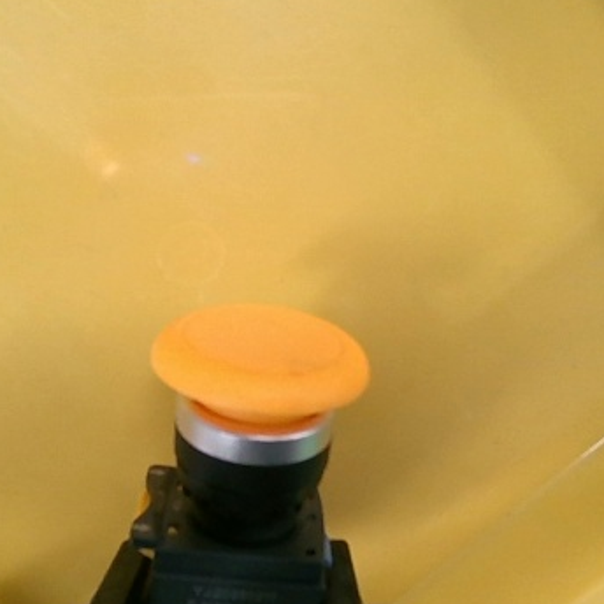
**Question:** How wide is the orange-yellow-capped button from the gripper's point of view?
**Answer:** ~0.039 meters.

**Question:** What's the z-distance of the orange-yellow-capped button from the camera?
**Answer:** ~0.119 meters.

